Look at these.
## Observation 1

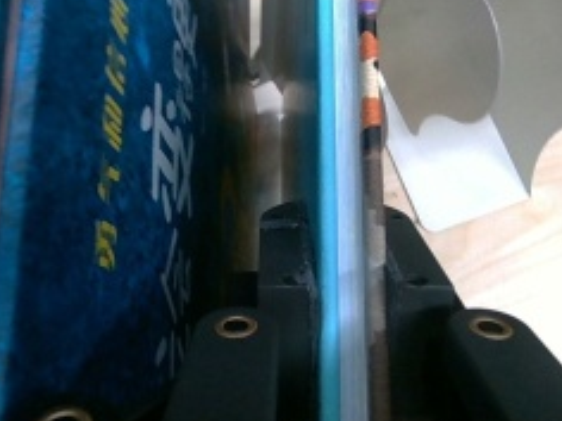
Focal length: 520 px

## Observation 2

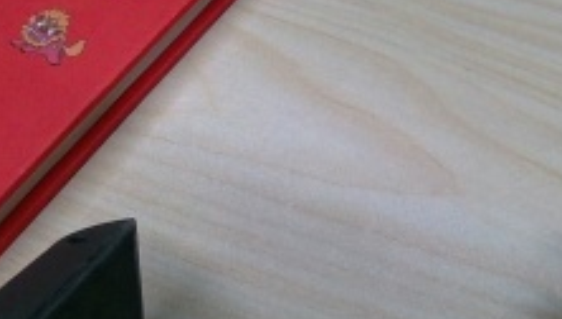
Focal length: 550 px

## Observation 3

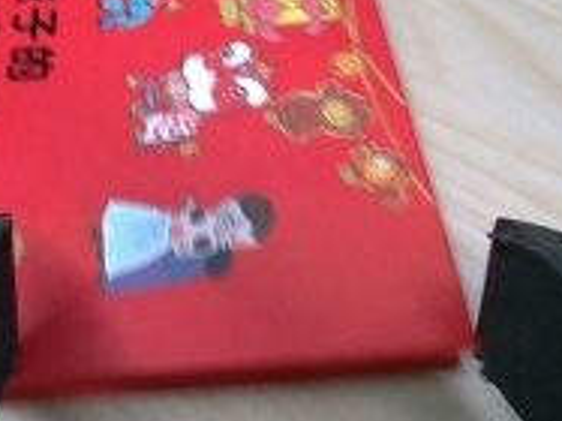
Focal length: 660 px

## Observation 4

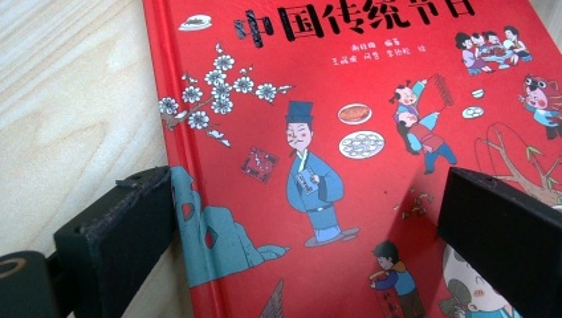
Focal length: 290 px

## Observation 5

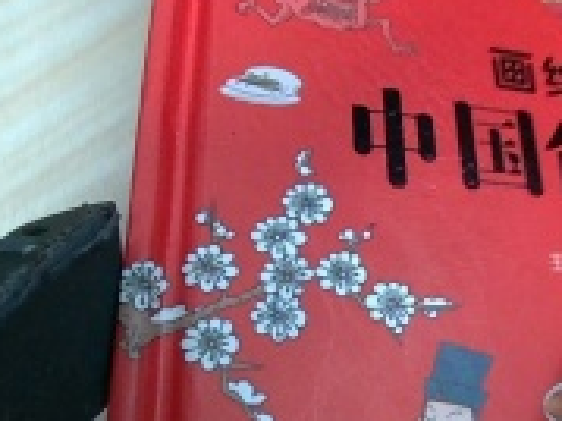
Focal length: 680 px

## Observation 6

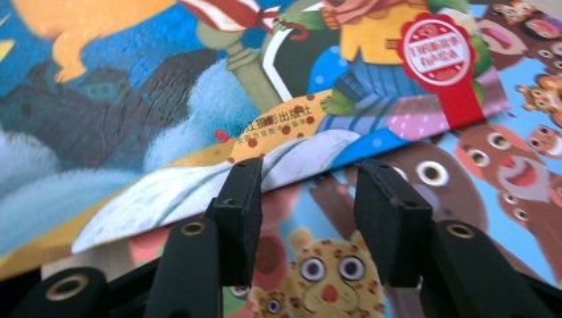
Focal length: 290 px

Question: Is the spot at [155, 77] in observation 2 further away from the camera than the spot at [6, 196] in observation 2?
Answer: Yep

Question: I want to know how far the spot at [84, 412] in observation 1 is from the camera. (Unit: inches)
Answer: Somewhere near 2.4 inches.

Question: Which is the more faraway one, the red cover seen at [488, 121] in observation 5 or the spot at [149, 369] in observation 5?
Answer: The red cover seen at [488, 121] in observation 5 is the farther one.

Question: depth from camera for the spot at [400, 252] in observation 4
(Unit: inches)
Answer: The spot at [400, 252] in observation 4 sits about 3.4 inches away.

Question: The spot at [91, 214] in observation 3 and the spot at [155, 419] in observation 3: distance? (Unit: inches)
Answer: 1.4 inches or so.

